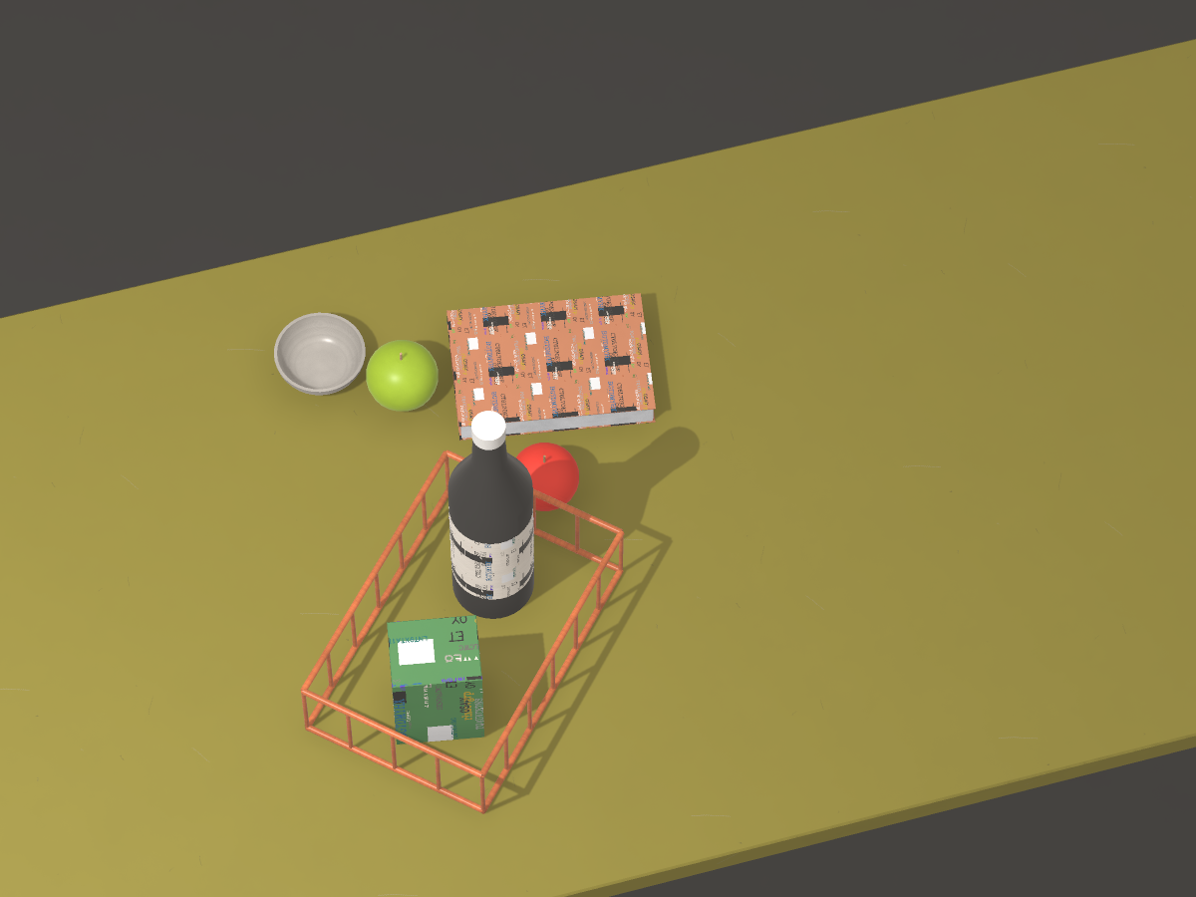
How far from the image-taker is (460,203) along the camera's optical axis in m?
5.199

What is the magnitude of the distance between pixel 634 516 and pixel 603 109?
42.08 inches

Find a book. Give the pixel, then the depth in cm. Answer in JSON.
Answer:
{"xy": [552, 365], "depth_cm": 434.0}

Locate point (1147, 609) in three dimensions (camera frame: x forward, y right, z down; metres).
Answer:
(4.250, 0.510, 0.149)

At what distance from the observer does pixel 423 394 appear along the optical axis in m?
4.308

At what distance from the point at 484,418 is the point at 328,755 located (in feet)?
1.253

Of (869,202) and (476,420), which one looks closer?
(476,420)

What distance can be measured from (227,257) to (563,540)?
1.014 m

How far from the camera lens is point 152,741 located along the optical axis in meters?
4.180

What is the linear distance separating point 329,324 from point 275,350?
0.202ft

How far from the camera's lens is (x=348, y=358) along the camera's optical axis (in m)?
4.366

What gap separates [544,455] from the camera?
13.925 feet

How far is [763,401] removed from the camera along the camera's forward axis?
435.4 cm

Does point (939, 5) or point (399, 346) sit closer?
point (399, 346)

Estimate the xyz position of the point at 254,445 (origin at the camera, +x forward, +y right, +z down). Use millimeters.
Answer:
(4328, -324, -3)

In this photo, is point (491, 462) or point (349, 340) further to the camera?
point (349, 340)

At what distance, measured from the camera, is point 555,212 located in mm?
4453

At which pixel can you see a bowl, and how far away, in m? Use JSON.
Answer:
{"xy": [319, 353], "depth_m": 4.371}

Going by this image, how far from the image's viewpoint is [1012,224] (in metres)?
4.450
